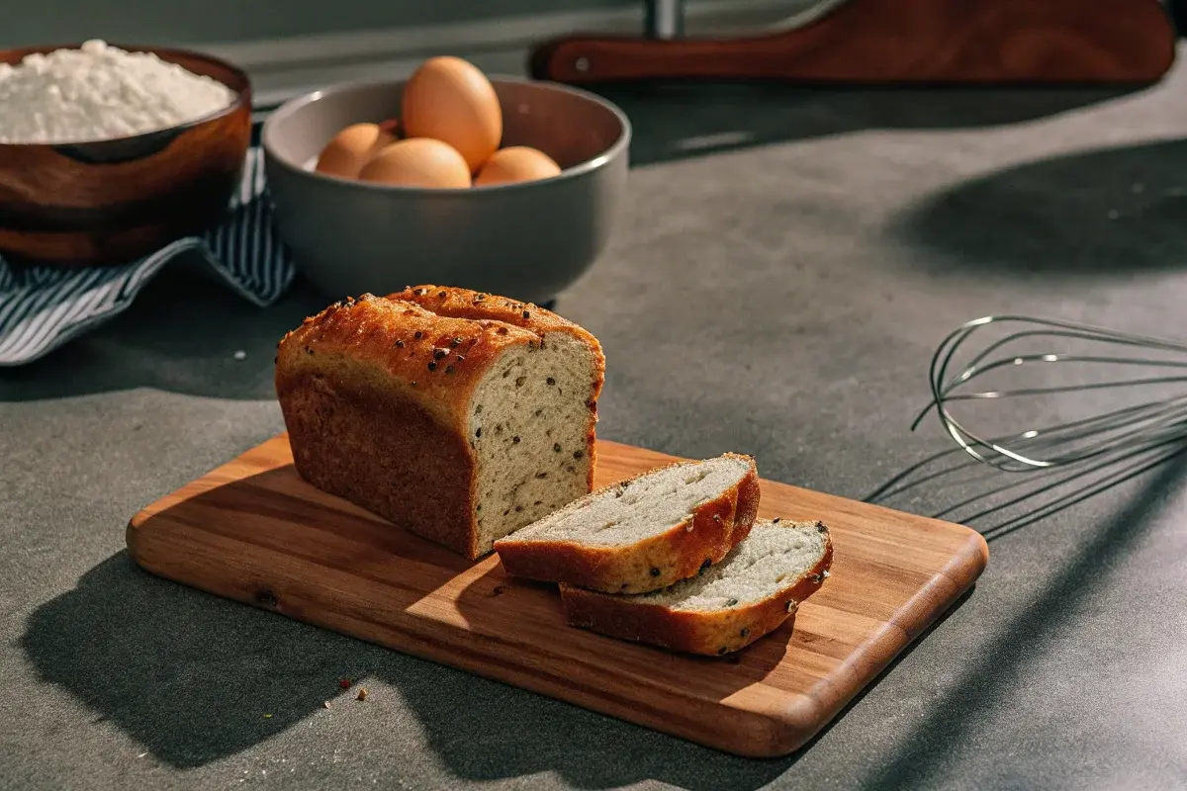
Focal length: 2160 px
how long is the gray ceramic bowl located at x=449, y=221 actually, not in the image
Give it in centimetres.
15.8
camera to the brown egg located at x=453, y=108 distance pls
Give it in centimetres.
99.7
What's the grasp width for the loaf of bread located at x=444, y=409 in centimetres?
9.3
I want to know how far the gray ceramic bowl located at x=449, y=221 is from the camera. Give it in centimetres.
95.4
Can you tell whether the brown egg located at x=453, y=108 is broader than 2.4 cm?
yep
